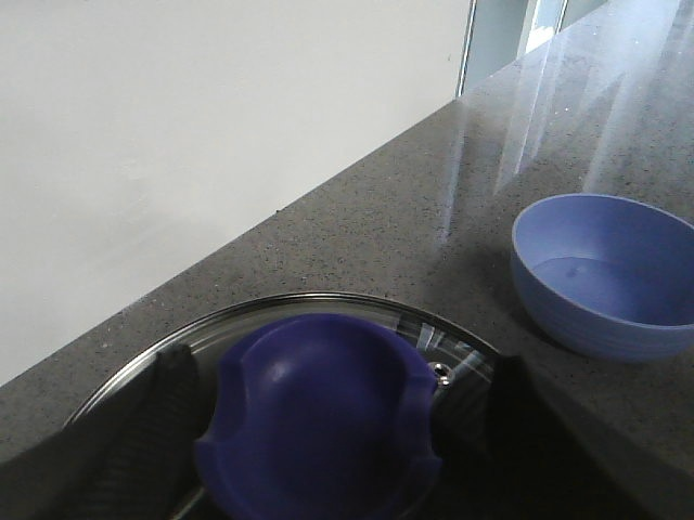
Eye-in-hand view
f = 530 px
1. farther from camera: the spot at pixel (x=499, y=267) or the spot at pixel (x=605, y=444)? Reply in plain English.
The spot at pixel (x=499, y=267) is deeper.
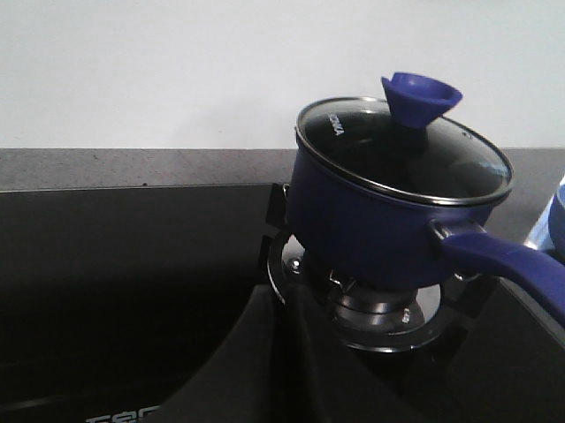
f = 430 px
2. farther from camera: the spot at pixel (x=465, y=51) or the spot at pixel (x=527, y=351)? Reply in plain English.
The spot at pixel (x=465, y=51) is deeper.
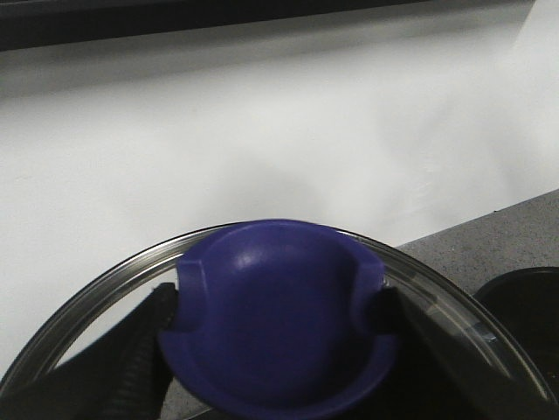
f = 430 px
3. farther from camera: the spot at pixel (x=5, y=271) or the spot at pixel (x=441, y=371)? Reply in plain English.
The spot at pixel (x=5, y=271) is deeper.
